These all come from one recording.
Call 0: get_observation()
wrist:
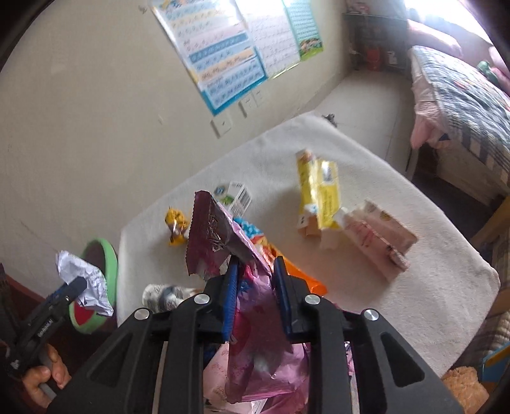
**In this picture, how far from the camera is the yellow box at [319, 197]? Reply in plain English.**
The distance from the camera to the yellow box at [319, 197] is 227 millimetres.

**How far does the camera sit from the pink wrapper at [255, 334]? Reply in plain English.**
From the lens, the pink wrapper at [255, 334] is about 93 millimetres away.

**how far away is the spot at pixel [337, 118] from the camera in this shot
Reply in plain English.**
The depth at the spot at pixel [337, 118] is 1103 millimetres.

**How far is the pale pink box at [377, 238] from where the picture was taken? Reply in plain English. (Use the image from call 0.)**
The pale pink box at [377, 238] is at a depth of 184 millimetres.

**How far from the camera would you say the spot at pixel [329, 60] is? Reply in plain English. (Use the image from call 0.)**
The spot at pixel [329, 60] appears at a camera distance of 1166 millimetres.

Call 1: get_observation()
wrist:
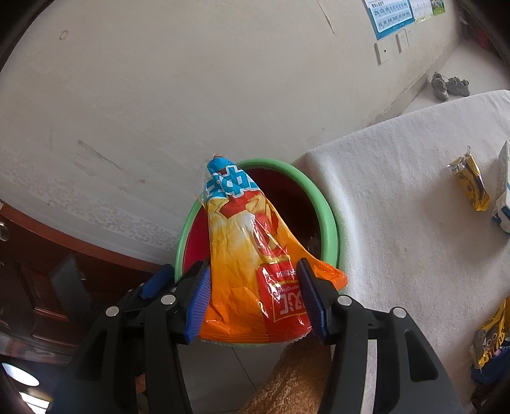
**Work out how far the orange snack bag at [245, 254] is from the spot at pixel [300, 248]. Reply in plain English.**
A straight line from the orange snack bag at [245, 254] to the spot at pixel [300, 248] would be 34 millimetres long.

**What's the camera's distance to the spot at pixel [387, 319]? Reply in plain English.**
The distance between the lens and the spot at pixel [387, 319] is 60 millimetres.

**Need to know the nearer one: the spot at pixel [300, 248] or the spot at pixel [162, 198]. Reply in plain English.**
Of the spot at pixel [300, 248] and the spot at pixel [162, 198], the shallower in depth is the spot at pixel [300, 248].

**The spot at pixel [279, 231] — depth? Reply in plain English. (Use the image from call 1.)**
The camera is separated from the spot at pixel [279, 231] by 120 millimetres.

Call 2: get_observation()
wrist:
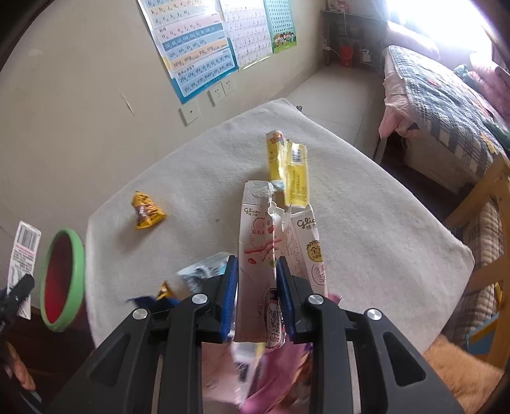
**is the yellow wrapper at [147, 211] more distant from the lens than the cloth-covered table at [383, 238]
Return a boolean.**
true

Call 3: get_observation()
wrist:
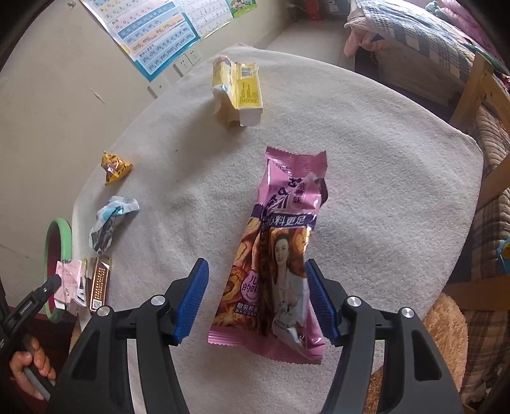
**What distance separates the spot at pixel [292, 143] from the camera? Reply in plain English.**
The spot at pixel [292, 143] appears at a camera distance of 185 millimetres.

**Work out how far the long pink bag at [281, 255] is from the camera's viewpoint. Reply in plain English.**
Seen from the camera, the long pink bag at [281, 255] lies at a depth of 107 millimetres.

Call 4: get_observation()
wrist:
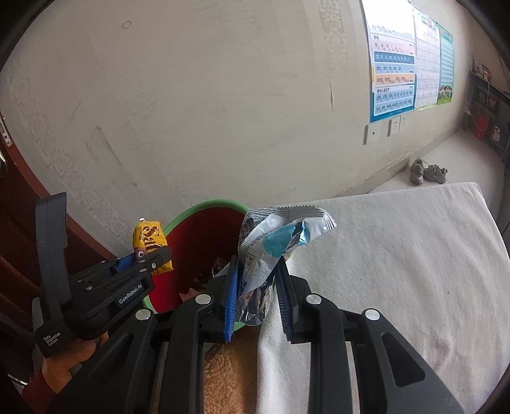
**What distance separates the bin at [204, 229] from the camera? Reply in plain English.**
Relative to the camera, the bin at [204, 229] sits at a depth of 407 millimetres.

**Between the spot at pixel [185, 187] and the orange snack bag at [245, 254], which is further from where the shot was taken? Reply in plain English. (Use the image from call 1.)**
Comparing the spot at pixel [185, 187] and the orange snack bag at [245, 254], the more distant object is the spot at pixel [185, 187].

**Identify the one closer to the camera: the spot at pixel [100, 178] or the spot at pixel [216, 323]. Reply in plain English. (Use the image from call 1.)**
In the depth comparison of the spot at pixel [100, 178] and the spot at pixel [216, 323], the closer one is the spot at pixel [216, 323].

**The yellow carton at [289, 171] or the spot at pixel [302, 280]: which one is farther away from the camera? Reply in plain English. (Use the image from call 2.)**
Between the yellow carton at [289, 171] and the spot at pixel [302, 280], the greater distance from the camera belongs to the yellow carton at [289, 171].

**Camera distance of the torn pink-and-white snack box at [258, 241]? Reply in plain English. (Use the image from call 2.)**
Looking through the camera, the torn pink-and-white snack box at [258, 241] is about 118 millimetres away.

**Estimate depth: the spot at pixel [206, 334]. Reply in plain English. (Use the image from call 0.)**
The range from the camera to the spot at pixel [206, 334] is 62 millimetres.

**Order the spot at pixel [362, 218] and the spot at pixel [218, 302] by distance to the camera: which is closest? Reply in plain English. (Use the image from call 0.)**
Between the spot at pixel [362, 218] and the spot at pixel [218, 302], the one more in the foreground is the spot at pixel [218, 302].

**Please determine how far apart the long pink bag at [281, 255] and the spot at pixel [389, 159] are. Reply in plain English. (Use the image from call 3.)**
A straight line from the long pink bag at [281, 255] to the spot at pixel [389, 159] would be 142 millimetres long.

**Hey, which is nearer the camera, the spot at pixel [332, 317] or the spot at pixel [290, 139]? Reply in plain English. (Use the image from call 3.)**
Of the spot at pixel [332, 317] and the spot at pixel [290, 139], the shallower in depth is the spot at pixel [332, 317].

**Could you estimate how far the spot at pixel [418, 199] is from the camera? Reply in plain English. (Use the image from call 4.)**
The depth at the spot at pixel [418, 199] is 285 millimetres.

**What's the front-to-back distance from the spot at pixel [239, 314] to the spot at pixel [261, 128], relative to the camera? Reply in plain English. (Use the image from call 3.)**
The range offset of the spot at pixel [261, 128] beyond the spot at pixel [239, 314] is 97 millimetres.

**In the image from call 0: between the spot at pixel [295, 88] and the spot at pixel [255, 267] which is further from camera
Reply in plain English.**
Between the spot at pixel [295, 88] and the spot at pixel [255, 267], the one lying at greater depth is the spot at pixel [295, 88].

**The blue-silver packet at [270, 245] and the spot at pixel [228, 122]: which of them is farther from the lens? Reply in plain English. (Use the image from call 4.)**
Of the two, the blue-silver packet at [270, 245] and the spot at pixel [228, 122], the farther is the spot at pixel [228, 122].

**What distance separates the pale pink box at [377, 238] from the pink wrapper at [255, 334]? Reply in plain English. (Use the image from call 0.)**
The pink wrapper at [255, 334] lies at a distance from the pale pink box at [377, 238] of about 166 millimetres.

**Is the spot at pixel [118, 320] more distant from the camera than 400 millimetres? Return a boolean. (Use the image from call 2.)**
false

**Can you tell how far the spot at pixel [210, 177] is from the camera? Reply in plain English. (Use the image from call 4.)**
The spot at pixel [210, 177] appears at a camera distance of 507 millimetres.

